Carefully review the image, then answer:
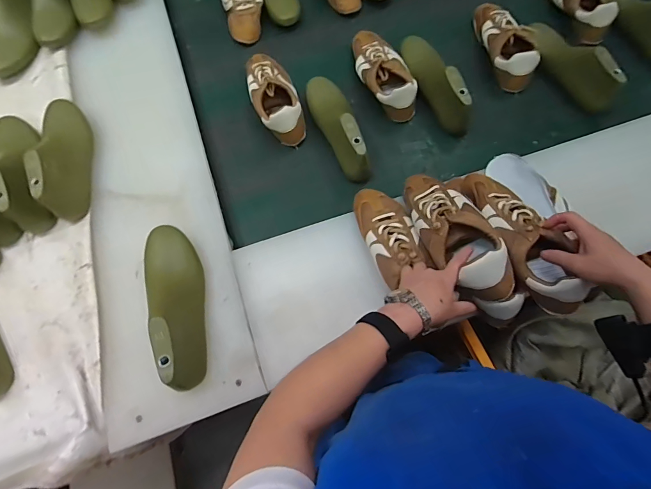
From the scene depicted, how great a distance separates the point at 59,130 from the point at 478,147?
0.81 metres

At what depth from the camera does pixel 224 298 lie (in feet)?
2.00

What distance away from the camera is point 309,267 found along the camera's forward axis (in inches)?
24.69

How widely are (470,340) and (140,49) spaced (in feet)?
3.13

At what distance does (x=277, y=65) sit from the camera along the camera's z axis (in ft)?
2.62

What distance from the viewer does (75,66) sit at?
803 mm

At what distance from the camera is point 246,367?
1.850 feet

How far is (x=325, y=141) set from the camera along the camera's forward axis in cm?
75.7

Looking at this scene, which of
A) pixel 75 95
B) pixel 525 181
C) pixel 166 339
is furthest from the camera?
pixel 75 95

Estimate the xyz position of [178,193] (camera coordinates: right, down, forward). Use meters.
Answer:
(-0.285, -0.099, 0.700)

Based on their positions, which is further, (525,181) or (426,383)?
(525,181)

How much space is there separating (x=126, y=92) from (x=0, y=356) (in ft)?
1.85

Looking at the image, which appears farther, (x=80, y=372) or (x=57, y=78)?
(x=57, y=78)

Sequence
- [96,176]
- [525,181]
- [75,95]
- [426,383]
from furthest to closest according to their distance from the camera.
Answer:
[75,95]
[96,176]
[525,181]
[426,383]

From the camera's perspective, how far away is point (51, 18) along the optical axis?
0.82 meters

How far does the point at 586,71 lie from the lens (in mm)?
761

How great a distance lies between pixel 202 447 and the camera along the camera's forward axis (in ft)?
3.79

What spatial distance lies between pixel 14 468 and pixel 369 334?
0.59 meters

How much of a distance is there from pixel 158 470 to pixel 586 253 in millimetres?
1163

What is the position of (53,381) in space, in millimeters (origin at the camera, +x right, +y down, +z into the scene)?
(-426, 215, 563)

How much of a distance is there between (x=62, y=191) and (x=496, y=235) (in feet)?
2.35

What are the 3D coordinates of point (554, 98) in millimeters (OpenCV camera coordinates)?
(500, -317, 785)

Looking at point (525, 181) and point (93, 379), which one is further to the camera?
point (525, 181)
